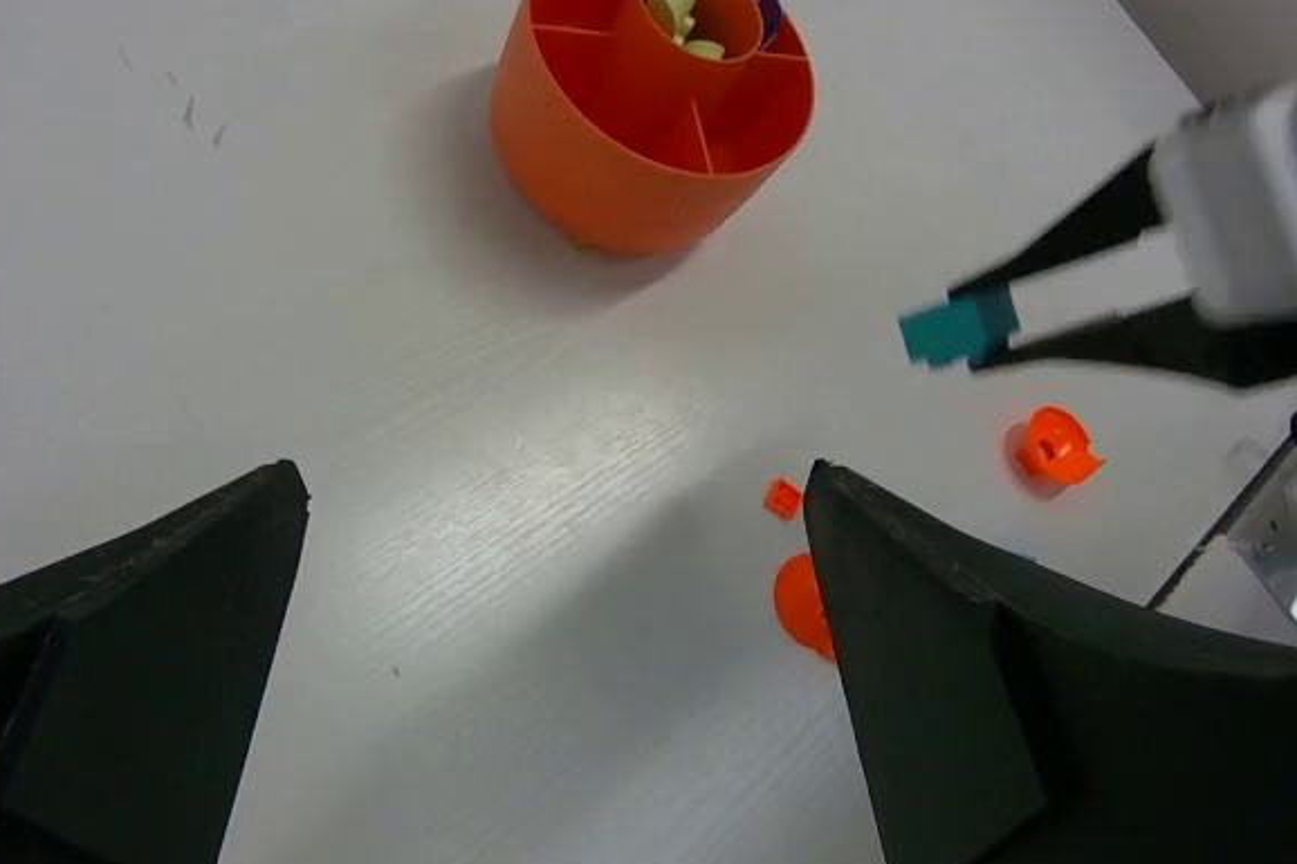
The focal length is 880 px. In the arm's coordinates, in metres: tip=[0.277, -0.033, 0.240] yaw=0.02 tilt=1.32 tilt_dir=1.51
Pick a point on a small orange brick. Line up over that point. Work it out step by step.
Small orange brick: pixel (784, 499)
Spot straight below the gripper: (400, 663)
Error right in the image ≈ 0.187 m
Error up in the image ≈ 0.085 m
Image right, in the arm's axes = (cos(yaw), sin(yaw)) = (cos(0.02), sin(0.02)) = (1.000, 0.020)
Image up, in the arm's axes = (-sin(yaw), cos(yaw)) = (-0.020, 1.000)
Move = error right · image right + error up · image up = 0.187 · (1.000, 0.020) + 0.085 · (-0.020, 1.000) = (0.185, 0.089) m
Goal = tip + move = (0.277, -0.033) + (0.185, 0.089) = (0.462, 0.056) m
Length of the move = √(0.185² + 0.089²) = 0.205 m
Lined up before the move (within 0.02 m)? 0.205 ≥ 0.02, so no
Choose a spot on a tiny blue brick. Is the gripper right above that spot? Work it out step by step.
Tiny blue brick: pixel (957, 331)
Spot straight below the gripper: (400, 663)
Error right in the image ≈ 0.174 m
Error up in the image ≈ 0.101 m
Image right, in the arm's axes = (cos(yaw), sin(yaw)) = (cos(0.02), sin(0.02)) = (1.000, 0.020)
Image up, in the arm's axes = (-sin(yaw), cos(yaw)) = (-0.020, 1.000)
Move = error right · image right + error up · image up = 0.174 · (1.000, 0.020) + 0.101 · (-0.020, 1.000) = (0.172, 0.104) m
Goal = tip + move = (0.277, -0.033) + (0.172, 0.104) = (0.449, 0.071) m
Length of the move = √(0.172² + 0.104²) = 0.201 m
Lined up (within 0.02 m)? 0.201 ≥ 0.02, so no
